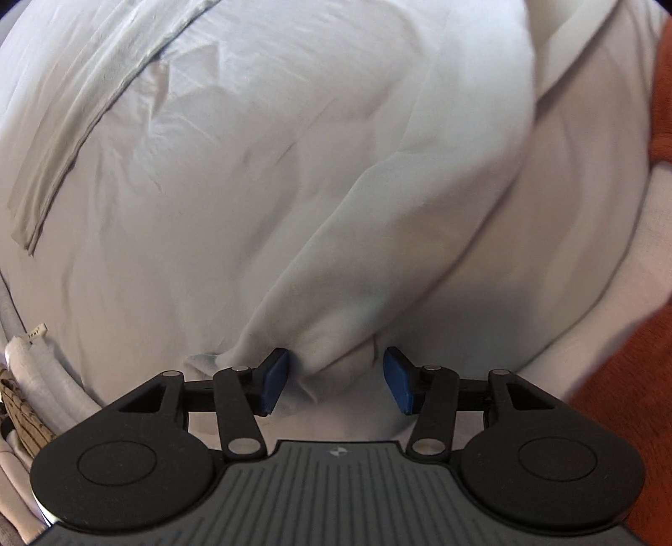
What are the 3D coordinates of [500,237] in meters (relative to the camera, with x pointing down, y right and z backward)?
(-0.021, 0.084, -0.148)

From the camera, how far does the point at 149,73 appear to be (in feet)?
0.551

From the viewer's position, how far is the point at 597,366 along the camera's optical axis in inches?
5.42

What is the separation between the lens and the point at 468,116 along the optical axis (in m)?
0.137

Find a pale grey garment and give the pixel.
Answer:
(357, 235)

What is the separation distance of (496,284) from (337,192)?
9.5 cm

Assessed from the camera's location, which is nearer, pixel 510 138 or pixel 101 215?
pixel 510 138

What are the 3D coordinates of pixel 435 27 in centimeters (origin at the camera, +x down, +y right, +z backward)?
(-15.3, 5.9, -14.1)

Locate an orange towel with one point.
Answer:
(622, 399)

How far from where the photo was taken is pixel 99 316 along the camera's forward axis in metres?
0.183

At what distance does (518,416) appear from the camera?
6.3 cm

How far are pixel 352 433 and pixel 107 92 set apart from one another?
0.314 m

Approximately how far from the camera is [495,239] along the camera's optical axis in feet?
0.487

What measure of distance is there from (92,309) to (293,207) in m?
0.177

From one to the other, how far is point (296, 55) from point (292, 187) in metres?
0.087

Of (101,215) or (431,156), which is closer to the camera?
(431,156)

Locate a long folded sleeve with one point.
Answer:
[84, 126]

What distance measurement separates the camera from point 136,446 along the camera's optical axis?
1.99 inches

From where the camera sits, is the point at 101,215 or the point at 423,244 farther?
the point at 101,215

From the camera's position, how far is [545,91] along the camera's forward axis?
0.434ft
